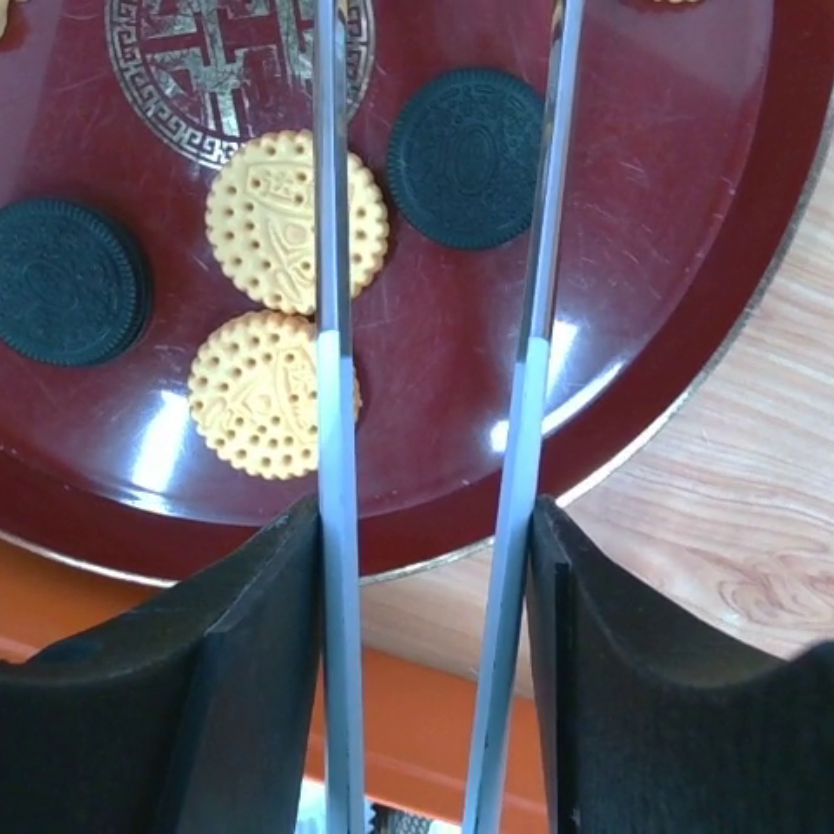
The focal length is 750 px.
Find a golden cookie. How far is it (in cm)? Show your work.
Pixel: (252, 372)
Edges: (252, 313), (252, 475)
Size in pixels = 475 − 313 = 162 px
Actual size ≈ 4.6 cm
Depth = focal length × actual size / size in pixels = 750 × 4.6 / 162 = 21.3 cm
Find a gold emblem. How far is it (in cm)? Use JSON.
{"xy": [212, 56], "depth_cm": 19.7}
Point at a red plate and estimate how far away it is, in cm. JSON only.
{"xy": [94, 113], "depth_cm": 20.0}
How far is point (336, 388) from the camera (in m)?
0.132
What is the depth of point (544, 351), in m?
0.131
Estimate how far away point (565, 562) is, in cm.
10.6
